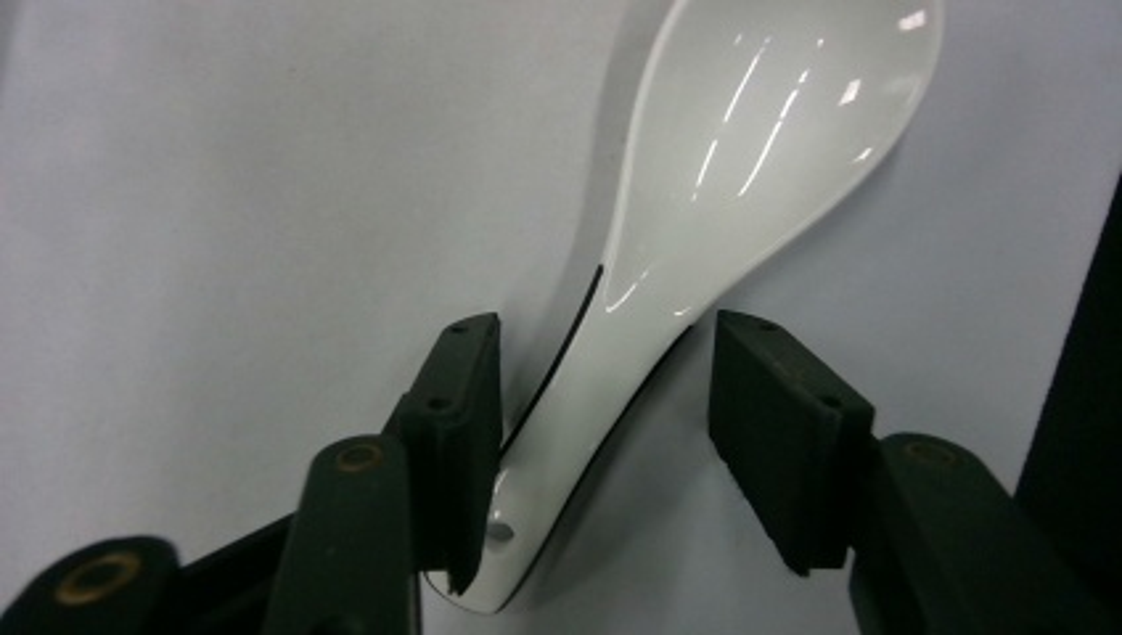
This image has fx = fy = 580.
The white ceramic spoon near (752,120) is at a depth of 9.9 cm.
